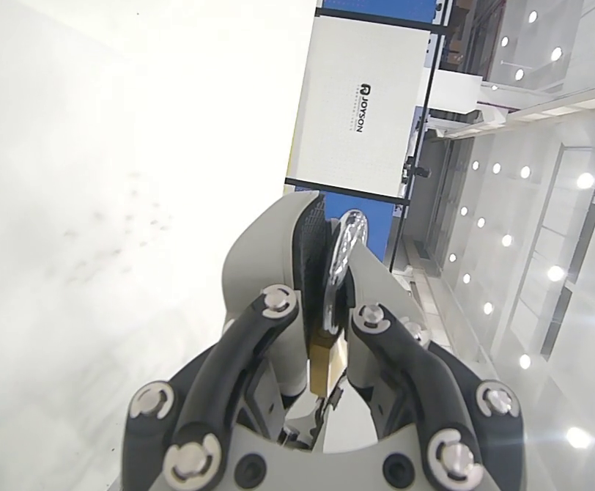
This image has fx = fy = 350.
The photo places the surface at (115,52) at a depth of 0.20 m.
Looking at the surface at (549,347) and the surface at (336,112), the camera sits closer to the surface at (336,112).
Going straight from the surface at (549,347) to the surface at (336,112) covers 8.71 m.
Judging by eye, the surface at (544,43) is 8.87 m from the camera.
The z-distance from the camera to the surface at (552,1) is 8.56 m.
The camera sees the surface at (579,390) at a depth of 6.80 m.
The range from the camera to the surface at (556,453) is 6.87 m.
